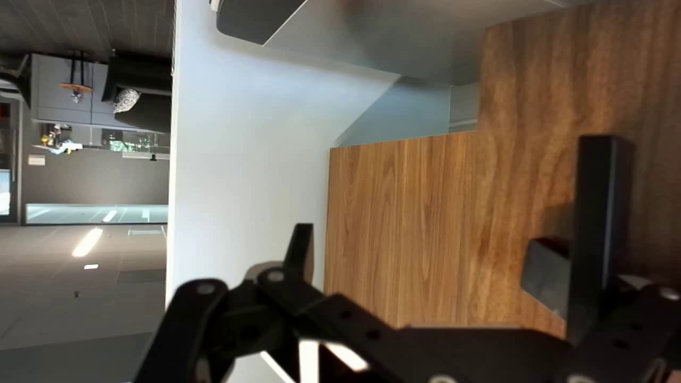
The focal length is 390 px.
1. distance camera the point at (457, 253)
In this image, the depth of the point at (457, 253) is roughly 0.50 m.
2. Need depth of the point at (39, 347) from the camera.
Along the camera's viewing axis, the point at (39, 347) is 2.68 m out.
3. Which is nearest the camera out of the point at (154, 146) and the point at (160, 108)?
Looking at the point at (154, 146) and the point at (160, 108), the camera sits closer to the point at (160, 108).
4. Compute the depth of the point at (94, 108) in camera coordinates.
The point at (94, 108) sits 5.59 m from the camera.
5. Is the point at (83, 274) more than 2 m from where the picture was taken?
yes
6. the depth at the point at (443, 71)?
Looking through the camera, the point at (443, 71) is about 0.85 m away.
